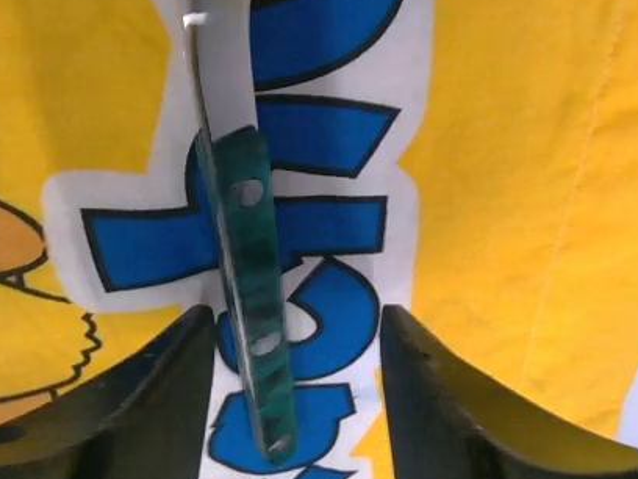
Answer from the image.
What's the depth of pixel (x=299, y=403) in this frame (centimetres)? 18.4
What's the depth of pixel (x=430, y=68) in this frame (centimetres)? 12.4
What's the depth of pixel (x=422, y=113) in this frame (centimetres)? 13.1
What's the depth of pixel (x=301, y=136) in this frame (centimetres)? 12.8
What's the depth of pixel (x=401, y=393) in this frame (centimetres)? 11.1
